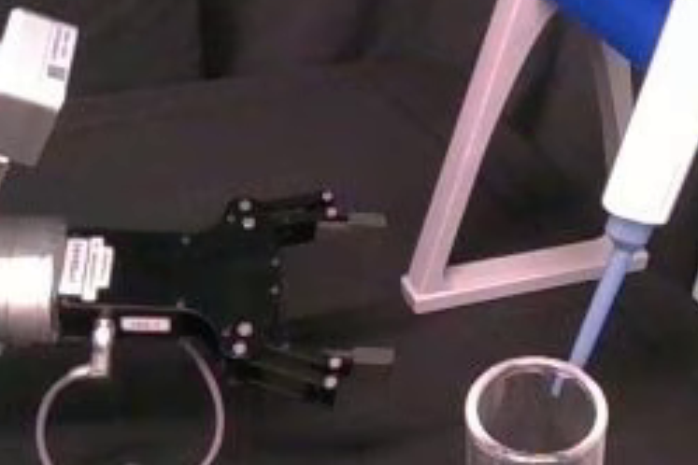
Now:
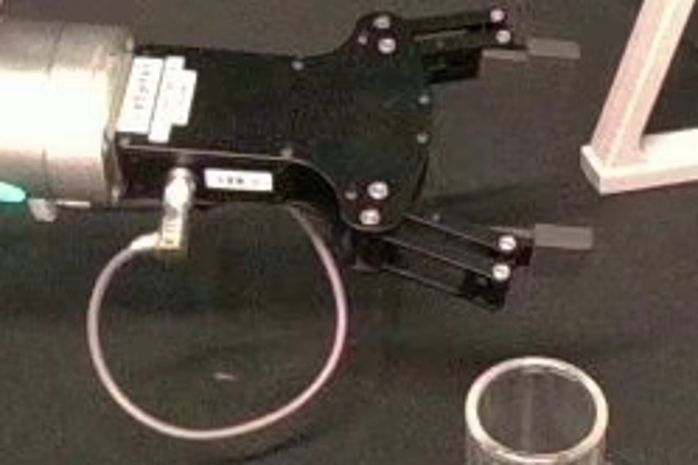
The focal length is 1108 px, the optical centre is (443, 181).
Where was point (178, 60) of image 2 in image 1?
[98, 239]
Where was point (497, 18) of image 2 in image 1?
[327, 198]
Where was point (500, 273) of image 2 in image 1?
[330, 383]
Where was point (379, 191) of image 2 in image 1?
[246, 330]
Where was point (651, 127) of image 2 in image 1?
[453, 260]
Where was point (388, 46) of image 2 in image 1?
[249, 223]
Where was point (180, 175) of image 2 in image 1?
[104, 323]
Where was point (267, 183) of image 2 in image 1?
[166, 325]
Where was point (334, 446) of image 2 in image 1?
out of view
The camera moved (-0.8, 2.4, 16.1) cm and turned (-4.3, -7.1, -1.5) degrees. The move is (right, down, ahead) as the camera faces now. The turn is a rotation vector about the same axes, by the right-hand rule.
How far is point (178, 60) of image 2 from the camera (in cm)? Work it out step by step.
Same point in image 1: (98, 239)
Lens distortion: small
Corrected for the turn = (98, 239) rotated by (4.3, 7.1, 1.5) degrees = (244, 148)
Shift in y = 148 − 60 = 88 px
Pixels from centre = 148 − 181 = -33 px
Depth = (focal length × move down − pixels from centre × move ahead) ÷ shift = (1108 × 2.4 − (-33) × 16.1) ÷ 88 = (2659.2 − (-531.3)) ÷ 88 = 3190.5 ÷ 88 = 36.3 cm
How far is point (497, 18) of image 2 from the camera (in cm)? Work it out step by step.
Same point in image 1: (327, 198)
Lens distortion: small
Corrected for the turn = (327, 198) rotated by (4.3, 7.1, 1.5) degrees = (465, 114)
Shift in y = 114 − 18 = 96 px
Pixels from centre = 114 − 181 = -67 px
Depth = (focal length × move down − pixels from centre × move ahead) ÷ shift = (1108 × 2.4 − (-67) × 16.1) ÷ 96 = (2659.2 − (-1078.7)) ÷ 96 = 3737.9 ÷ 96 = 38.9 cm
